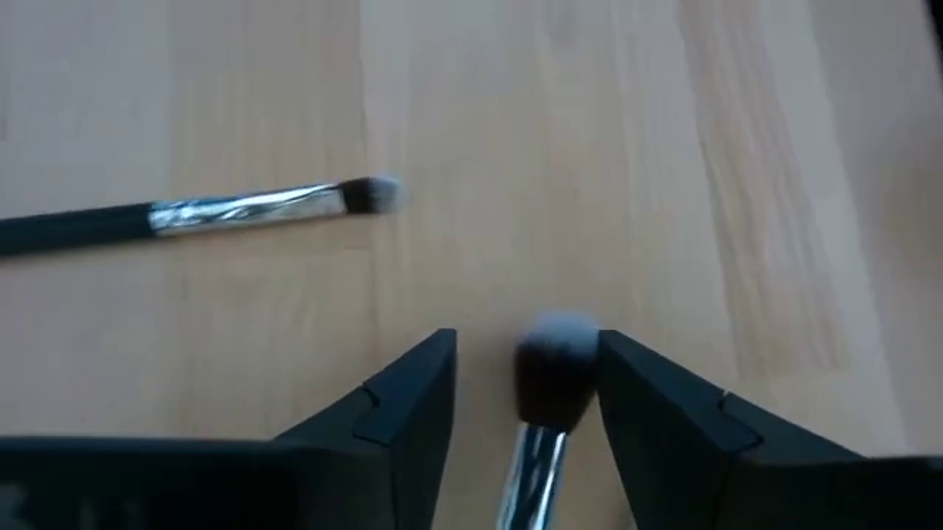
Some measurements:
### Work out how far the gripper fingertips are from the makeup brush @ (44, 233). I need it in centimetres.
10.8 cm

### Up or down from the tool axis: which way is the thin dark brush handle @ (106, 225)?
up

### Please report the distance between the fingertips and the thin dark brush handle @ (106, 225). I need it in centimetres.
9.7 cm

